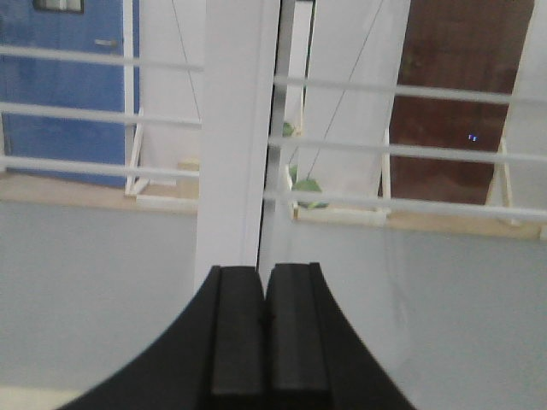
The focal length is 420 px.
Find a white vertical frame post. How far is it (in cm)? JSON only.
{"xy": [230, 127], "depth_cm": 48.6}
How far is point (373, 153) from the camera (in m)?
0.502
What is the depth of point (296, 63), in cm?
47.7
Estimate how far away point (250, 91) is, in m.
0.475
